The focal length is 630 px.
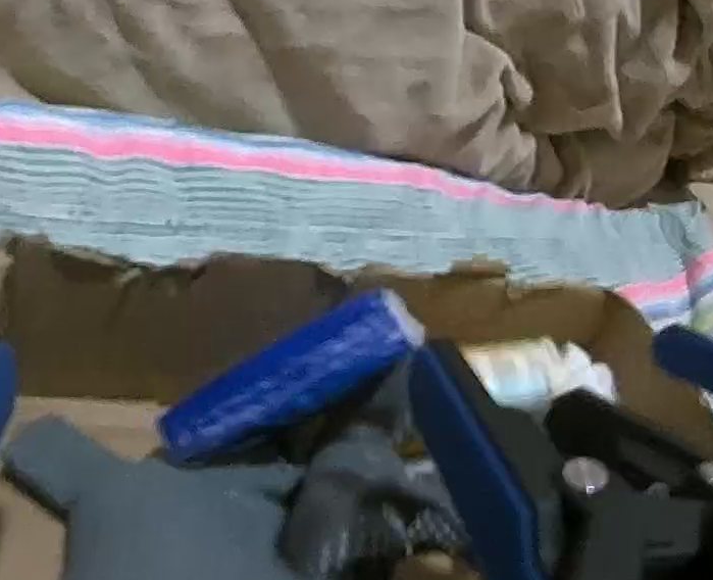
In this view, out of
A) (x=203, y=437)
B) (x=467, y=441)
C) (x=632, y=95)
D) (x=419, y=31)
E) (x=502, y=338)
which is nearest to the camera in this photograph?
(x=467, y=441)

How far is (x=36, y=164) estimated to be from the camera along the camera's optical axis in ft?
0.768

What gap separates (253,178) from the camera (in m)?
0.292

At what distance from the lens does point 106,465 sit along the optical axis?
0.167m

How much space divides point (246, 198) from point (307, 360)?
14.1 centimetres

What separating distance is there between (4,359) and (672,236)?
1.660 feet

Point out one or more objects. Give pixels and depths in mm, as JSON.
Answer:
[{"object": "grey cloth", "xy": [169, 578], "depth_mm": 100}, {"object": "blue pack", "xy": [294, 379], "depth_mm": 162}]

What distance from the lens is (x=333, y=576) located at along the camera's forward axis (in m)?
0.120

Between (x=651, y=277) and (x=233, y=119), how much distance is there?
1.072 ft

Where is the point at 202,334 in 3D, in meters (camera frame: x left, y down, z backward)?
(0.047, 0.014, -0.190)

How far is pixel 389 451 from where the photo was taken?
152mm

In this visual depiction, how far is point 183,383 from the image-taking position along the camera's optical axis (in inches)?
7.87

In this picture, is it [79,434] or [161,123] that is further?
[161,123]

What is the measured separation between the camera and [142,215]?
253 millimetres

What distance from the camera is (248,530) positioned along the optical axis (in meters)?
0.127

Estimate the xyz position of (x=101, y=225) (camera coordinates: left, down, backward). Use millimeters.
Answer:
(104, -25, -241)

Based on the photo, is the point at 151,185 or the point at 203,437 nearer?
the point at 203,437
